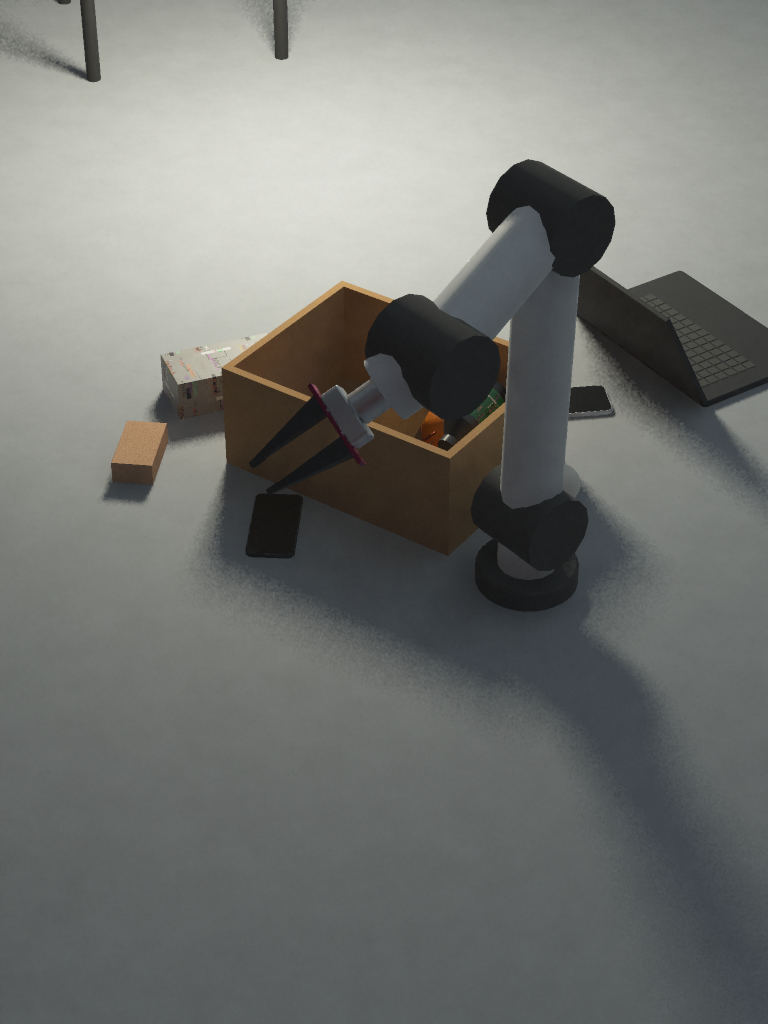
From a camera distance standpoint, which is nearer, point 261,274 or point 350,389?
point 350,389

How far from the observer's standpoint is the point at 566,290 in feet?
9.199

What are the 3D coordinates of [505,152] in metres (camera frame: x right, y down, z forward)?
(0.226, -0.669, 4.143)

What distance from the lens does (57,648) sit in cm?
300.4

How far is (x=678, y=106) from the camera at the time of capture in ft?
14.085

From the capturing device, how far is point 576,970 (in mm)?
2548

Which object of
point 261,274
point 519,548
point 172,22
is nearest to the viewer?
point 519,548

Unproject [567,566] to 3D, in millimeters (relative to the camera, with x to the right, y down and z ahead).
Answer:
(254, 76, 3089)

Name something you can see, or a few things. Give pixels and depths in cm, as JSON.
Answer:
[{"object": "phone", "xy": [274, 526], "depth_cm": 320.8}, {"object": "box", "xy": [139, 452], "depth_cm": 331.0}]

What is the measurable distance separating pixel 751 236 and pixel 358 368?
2.710 ft

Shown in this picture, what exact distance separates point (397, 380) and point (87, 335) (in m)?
1.160

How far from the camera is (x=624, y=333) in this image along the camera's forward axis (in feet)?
11.584

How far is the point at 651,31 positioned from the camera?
14.976 ft

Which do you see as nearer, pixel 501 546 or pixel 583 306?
pixel 501 546

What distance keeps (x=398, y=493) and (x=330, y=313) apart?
39.8 centimetres

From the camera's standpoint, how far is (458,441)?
3.251m

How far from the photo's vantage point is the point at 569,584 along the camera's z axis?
3.066 m

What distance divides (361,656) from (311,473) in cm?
42.4
